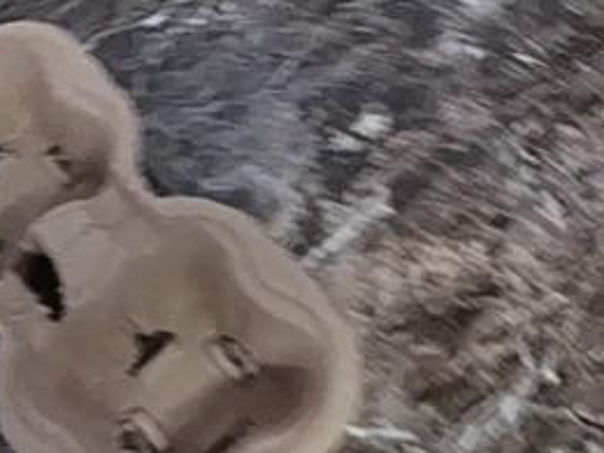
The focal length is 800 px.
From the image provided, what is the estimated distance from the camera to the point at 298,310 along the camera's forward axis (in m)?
0.25

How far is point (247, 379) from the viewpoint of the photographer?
278 mm

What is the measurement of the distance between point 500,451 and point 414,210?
9.7 centimetres

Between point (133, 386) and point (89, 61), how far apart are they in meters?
0.12

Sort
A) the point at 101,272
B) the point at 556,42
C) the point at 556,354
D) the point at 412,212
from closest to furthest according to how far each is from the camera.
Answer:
the point at 101,272 → the point at 556,354 → the point at 412,212 → the point at 556,42

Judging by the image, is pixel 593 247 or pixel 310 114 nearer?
pixel 593 247

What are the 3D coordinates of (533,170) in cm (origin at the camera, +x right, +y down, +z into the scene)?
(9.1, -2.3, 30.8)

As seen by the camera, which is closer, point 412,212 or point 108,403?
point 108,403

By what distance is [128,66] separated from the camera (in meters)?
0.34

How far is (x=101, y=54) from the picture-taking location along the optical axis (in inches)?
13.52

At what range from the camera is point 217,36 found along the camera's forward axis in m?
0.34

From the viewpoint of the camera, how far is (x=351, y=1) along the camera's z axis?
0.35 meters

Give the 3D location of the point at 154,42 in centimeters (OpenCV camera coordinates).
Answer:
(-6.5, -8.1, 34.3)

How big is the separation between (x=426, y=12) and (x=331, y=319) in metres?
0.17

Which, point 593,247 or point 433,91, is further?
point 433,91

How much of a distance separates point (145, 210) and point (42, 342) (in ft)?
0.18

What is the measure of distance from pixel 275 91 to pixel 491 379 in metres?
0.14

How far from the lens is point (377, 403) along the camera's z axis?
275mm

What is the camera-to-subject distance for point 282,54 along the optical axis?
336 millimetres

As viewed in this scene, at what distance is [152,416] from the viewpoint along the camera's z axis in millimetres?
275

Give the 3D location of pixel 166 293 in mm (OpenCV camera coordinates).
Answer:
(-48, 23, 278)

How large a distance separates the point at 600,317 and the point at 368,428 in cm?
9.7

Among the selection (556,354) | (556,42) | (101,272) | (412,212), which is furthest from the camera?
(556,42)
